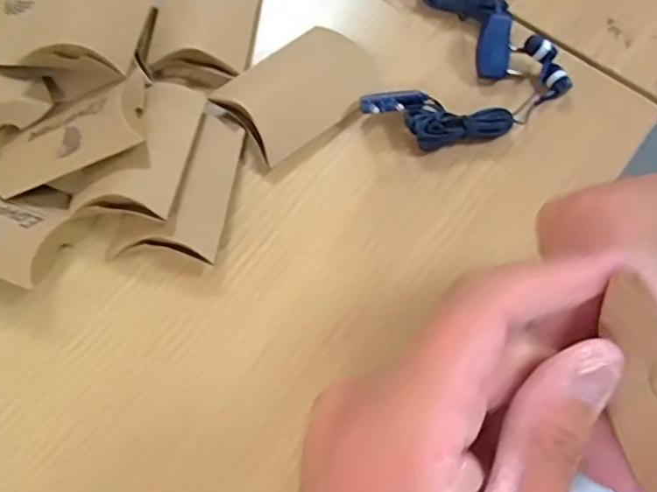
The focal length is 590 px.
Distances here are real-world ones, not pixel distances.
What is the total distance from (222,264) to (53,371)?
9.7 centimetres

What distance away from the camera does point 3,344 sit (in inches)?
11.69

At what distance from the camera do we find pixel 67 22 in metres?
0.339

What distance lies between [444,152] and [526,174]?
46 millimetres

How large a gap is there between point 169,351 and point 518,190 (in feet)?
0.649

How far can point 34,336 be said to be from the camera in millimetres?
298

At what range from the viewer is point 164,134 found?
31.2 cm

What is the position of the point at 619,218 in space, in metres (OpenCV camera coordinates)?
(0.087, -0.008, 0.175)

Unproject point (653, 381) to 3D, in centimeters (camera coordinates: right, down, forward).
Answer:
(8.3, 3.5, 15.0)

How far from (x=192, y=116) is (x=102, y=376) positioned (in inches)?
5.66

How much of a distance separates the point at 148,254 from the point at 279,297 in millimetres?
73

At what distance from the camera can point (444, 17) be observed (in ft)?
1.173

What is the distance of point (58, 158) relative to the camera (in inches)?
11.80

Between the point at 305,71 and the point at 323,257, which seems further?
the point at 305,71

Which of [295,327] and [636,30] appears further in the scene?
[636,30]

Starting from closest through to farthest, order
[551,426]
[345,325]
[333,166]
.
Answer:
[551,426], [345,325], [333,166]

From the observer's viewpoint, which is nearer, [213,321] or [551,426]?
[551,426]

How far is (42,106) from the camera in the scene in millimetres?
319

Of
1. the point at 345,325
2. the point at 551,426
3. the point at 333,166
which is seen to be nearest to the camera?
the point at 551,426

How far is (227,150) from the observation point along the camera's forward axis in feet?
1.047

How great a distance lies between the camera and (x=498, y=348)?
0.140 m

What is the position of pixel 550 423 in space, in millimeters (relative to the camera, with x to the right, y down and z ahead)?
(54, 43, 143)

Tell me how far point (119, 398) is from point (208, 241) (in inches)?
3.41
